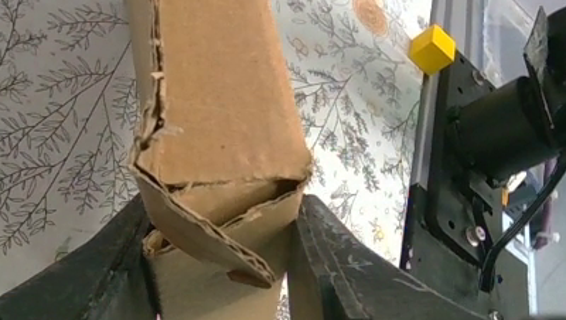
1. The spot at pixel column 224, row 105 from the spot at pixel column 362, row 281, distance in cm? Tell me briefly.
Around 5 centimeters.
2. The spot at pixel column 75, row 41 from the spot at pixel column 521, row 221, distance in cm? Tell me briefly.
Around 30 centimeters.
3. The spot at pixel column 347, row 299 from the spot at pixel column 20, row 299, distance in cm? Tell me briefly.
Around 4 centimeters.
